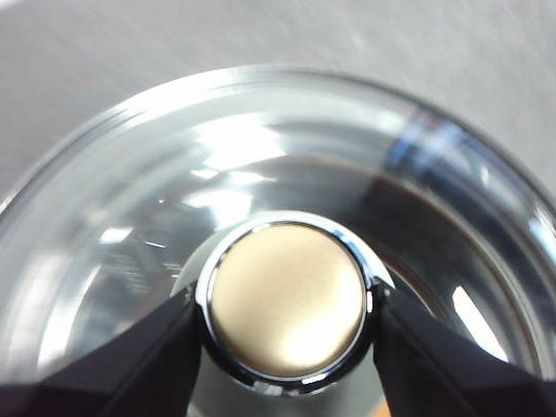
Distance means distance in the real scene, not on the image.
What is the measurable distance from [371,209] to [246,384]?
0.354ft

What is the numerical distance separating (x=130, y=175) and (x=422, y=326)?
0.446ft

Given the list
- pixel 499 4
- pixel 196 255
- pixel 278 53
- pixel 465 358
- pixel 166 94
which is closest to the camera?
pixel 465 358

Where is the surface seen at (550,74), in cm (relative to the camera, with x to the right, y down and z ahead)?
(26.3, -13.0, 45.0)

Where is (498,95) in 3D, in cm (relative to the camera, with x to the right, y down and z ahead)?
(20.6, -10.5, 43.6)

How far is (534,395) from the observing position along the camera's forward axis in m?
0.06

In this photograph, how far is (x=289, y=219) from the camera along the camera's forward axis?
117 millimetres

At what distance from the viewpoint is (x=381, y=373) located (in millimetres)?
124

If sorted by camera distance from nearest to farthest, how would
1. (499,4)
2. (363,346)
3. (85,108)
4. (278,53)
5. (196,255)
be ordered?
(363,346)
(196,255)
(85,108)
(278,53)
(499,4)

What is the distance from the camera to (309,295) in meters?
0.11

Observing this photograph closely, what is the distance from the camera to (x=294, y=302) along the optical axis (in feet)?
0.35

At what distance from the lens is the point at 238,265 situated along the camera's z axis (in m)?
0.11

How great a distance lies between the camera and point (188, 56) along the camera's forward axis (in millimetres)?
449

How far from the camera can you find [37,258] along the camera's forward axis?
181mm

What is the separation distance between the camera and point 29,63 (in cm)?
43.9

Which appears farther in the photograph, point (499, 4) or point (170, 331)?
point (499, 4)

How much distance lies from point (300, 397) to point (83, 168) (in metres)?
0.13

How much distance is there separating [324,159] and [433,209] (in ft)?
0.16

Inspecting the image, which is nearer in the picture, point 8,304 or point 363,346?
point 363,346

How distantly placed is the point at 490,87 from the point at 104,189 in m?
0.38

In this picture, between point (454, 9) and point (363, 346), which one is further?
point (454, 9)

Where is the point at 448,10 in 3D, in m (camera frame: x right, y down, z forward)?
(0.179, -0.207, 0.489)

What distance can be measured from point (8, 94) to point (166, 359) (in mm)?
406
